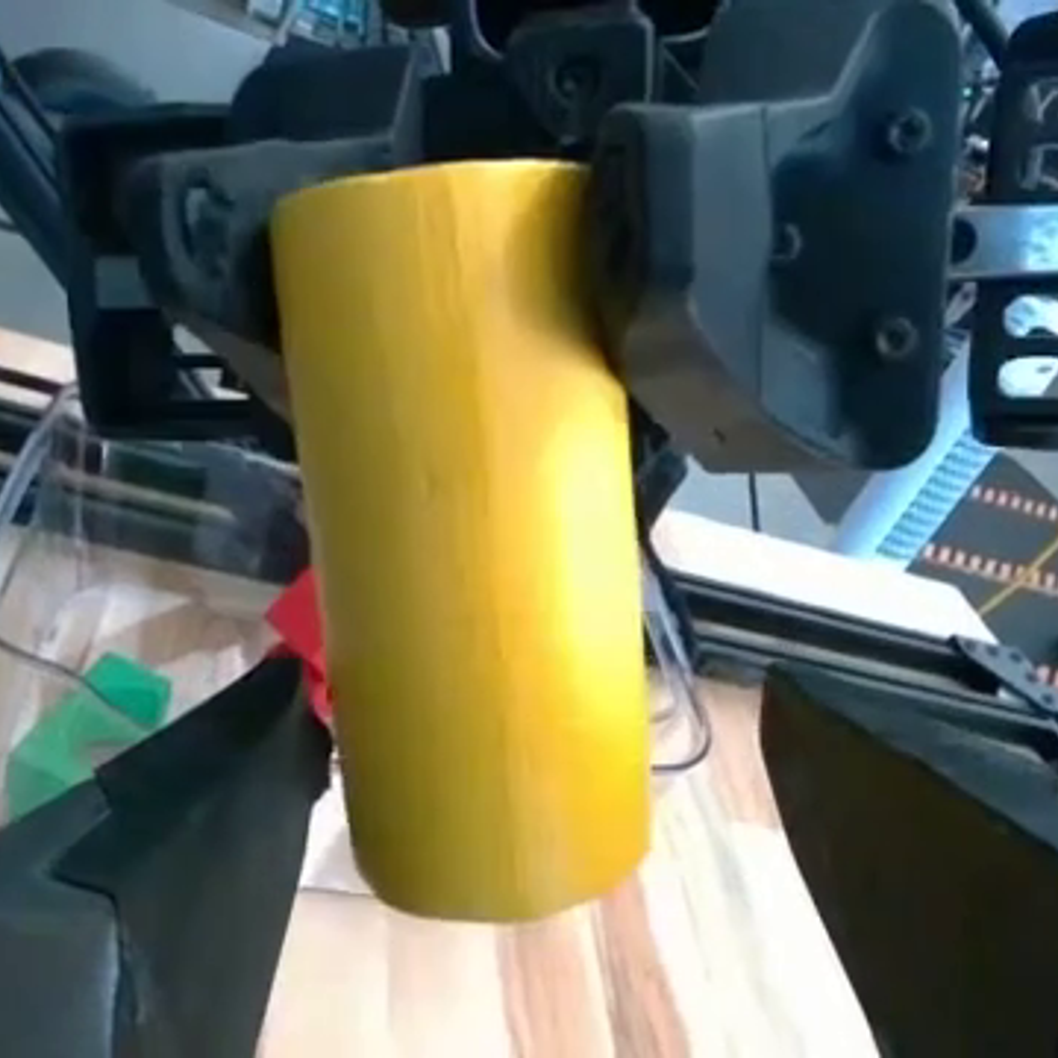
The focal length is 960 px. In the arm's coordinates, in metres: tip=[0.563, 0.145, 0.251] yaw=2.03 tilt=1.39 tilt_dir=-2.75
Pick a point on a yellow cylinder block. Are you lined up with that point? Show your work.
Yellow cylinder block: pixel (474, 504)
Where the gripper would land if lowered vertically: (553, 696)
Error right in the image ≈ -0.019 m
Error up in the image ≈ -0.016 m, after correcting for the viewing angle (in raw pixels, the point is above the landing spot)
Image right, in the arm's axes = (cos(yaw), sin(yaw)) = (cos(2.03), sin(2.03)) = (-0.443, 0.896)
Image up, in the arm's axes = (-sin(yaw), cos(yaw)) = (-0.896, -0.443)
Move = error right × image right + error up × image up = -0.019 × (-0.443, 0.896) + (-0.016) × (-0.896, -0.443) = (0.023, -0.010) m
Goal = tip + move = (0.563, 0.145) + (0.023, -0.010) = (0.586, 0.135) m
Length of the move = √(0.023² + (-0.010)²) = 0.025 m
Lined up (within 0.02 m)? 0.025 ≥ 0.02, so no
